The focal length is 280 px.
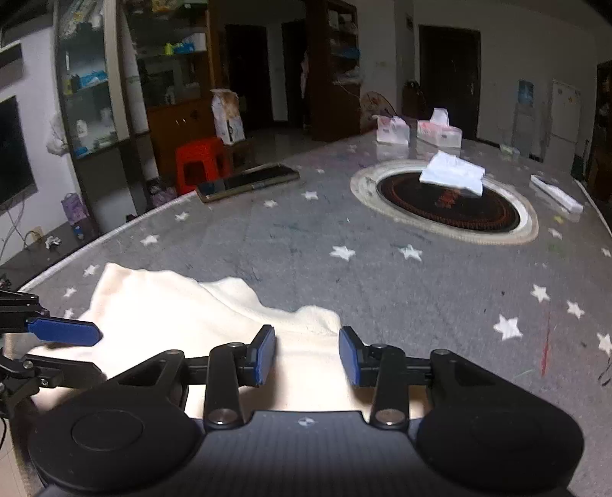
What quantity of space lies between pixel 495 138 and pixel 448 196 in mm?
4567

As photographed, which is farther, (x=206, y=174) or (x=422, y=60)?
(x=422, y=60)

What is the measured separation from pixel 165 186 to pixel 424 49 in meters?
4.47

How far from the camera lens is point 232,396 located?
0.06 m

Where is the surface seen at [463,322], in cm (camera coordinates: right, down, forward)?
(12.0, 4.5, 19.0)

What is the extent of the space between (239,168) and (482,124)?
3.86 m

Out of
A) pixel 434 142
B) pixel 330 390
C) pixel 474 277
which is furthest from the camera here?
pixel 434 142

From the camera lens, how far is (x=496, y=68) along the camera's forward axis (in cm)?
281.6

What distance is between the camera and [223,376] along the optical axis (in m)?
0.07

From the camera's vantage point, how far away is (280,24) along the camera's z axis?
355.6 centimetres

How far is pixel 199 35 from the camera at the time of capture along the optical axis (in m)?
1.66

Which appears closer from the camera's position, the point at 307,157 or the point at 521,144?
the point at 307,157

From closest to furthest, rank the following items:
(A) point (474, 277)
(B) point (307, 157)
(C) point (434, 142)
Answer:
(A) point (474, 277), (B) point (307, 157), (C) point (434, 142)

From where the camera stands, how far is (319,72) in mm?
3112

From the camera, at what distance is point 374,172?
1.567ft

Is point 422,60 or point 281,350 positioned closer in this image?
point 281,350

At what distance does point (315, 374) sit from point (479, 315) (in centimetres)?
14.3

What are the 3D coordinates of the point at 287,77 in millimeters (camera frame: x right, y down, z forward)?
(-315, -3173, 4050)

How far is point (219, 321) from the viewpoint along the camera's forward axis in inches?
7.05

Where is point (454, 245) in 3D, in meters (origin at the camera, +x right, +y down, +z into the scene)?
(0.161, -0.020, 0.277)

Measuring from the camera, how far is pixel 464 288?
22.1 centimetres

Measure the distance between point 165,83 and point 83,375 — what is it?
241.9 centimetres

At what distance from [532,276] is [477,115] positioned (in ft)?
15.58
